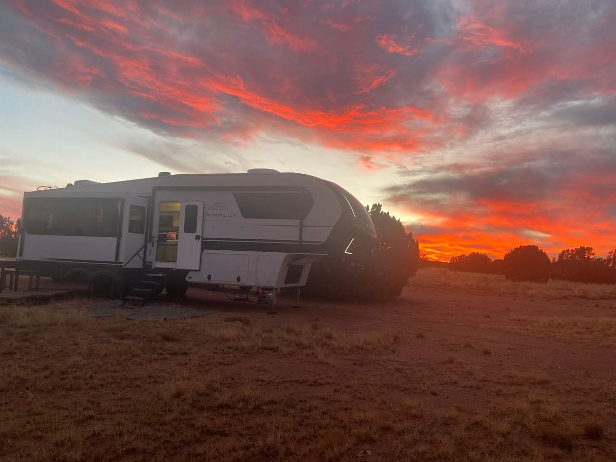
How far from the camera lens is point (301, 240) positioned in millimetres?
11719

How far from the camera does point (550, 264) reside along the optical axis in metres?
39.3

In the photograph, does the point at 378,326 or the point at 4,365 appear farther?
the point at 378,326

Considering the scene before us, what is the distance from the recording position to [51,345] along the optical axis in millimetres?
7129

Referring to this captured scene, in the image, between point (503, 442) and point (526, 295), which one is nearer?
point (503, 442)

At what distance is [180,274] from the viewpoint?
42.3 feet

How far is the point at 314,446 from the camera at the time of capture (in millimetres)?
3916

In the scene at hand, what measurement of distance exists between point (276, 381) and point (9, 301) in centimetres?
898

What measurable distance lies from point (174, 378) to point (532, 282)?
117ft

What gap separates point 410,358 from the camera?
24.1 ft

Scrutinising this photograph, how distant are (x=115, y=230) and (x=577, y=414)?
1212 cm

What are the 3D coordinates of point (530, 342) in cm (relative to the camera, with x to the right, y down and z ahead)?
(480, 241, 961)

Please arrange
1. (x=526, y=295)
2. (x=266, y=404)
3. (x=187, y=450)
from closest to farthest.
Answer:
(x=187, y=450), (x=266, y=404), (x=526, y=295)

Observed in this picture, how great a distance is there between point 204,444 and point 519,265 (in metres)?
40.3

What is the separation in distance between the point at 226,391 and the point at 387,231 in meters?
16.2

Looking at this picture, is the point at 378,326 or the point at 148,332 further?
the point at 378,326

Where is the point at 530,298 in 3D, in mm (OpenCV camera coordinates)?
(11657, 3549, 23328)

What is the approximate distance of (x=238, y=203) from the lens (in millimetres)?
12383

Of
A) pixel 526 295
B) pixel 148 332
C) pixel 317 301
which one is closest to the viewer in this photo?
pixel 148 332

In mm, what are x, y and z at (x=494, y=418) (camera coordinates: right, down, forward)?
(1968, 1984, 4691)

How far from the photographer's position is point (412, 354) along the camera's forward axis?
303 inches

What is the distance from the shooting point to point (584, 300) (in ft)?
75.4

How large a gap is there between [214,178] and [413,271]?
1112cm
